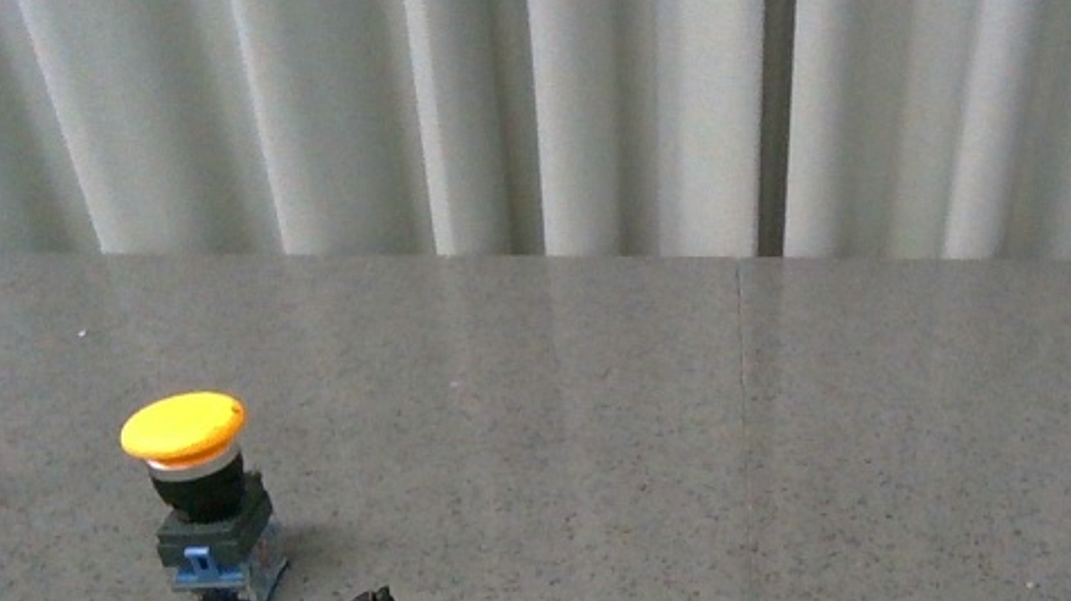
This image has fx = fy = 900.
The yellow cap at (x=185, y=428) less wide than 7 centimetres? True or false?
true

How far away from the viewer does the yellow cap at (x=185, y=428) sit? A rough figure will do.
The depth of the yellow cap at (x=185, y=428) is 0.29 metres.

